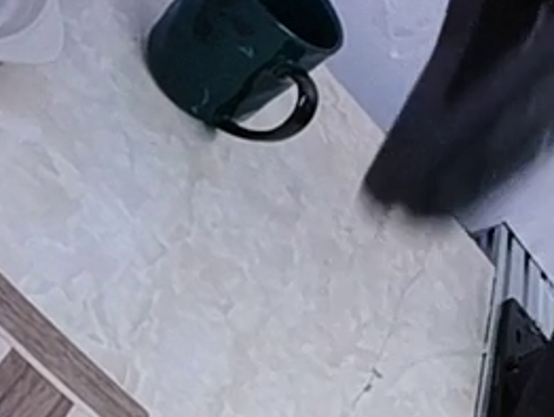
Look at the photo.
**Depth estimate for pixel 466,26, please. Measure in metres.**
0.106

**Depth estimate for pixel 523,316, please. Measure in metres.**
0.616

**Depth estimate for pixel 20,111, please. Measure in metres.**
0.342

**Depth estimate for pixel 447,365, please. Measure in metres.**
0.502

